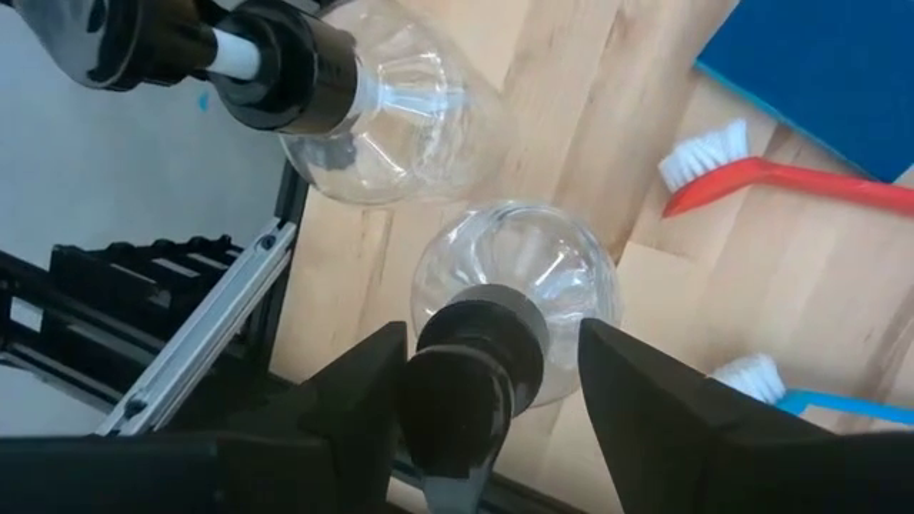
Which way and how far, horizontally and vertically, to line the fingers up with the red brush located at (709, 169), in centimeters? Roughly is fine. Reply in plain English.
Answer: Shift it 10 cm to the right and 2 cm up.
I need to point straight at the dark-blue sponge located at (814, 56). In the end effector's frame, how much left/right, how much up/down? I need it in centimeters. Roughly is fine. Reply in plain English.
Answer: The in-plane displacement from the gripper axis to the dark-blue sponge located at (814, 56) amounts to 15 cm to the right and 7 cm up.
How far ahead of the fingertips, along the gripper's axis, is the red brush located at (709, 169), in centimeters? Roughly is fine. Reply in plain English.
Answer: Estimated 11 cm.
